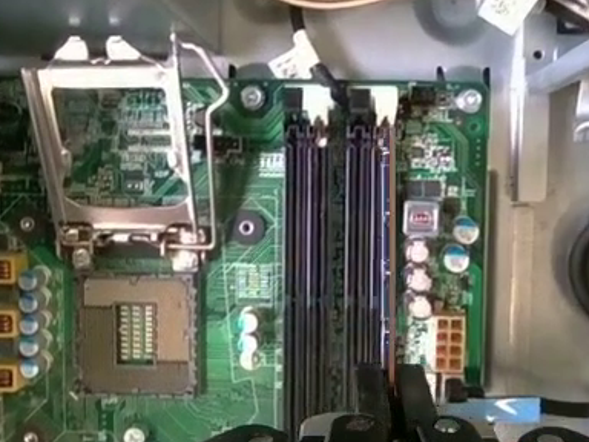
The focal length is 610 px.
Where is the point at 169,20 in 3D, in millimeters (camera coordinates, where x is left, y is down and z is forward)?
(33, -53, 164)

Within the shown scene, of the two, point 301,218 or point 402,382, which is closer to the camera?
point 402,382

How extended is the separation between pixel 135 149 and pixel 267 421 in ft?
0.34

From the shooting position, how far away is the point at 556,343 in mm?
212

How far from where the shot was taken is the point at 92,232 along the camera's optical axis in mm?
204

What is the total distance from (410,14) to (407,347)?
11.3 centimetres

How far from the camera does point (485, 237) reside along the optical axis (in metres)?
0.20

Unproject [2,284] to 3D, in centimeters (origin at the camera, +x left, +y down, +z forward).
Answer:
(9.8, 2.1, 21.2)

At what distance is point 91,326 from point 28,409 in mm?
38

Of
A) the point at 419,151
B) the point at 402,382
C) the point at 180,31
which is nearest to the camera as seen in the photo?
the point at 402,382

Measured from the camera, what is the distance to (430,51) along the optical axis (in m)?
0.21

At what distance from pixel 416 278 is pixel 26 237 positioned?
0.429 ft

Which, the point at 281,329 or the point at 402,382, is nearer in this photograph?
the point at 402,382

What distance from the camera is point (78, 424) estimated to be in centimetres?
21.5

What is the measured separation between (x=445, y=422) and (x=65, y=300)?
142 millimetres

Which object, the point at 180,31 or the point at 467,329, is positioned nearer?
the point at 180,31

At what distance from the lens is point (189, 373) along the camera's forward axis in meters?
0.21

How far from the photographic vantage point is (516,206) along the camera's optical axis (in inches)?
8.17

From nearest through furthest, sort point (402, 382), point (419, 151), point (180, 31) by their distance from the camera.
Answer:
point (402, 382) < point (180, 31) < point (419, 151)

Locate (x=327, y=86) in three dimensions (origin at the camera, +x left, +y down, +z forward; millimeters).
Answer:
(-10, -42, 188)

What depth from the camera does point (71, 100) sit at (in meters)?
0.21

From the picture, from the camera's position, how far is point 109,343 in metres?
0.21
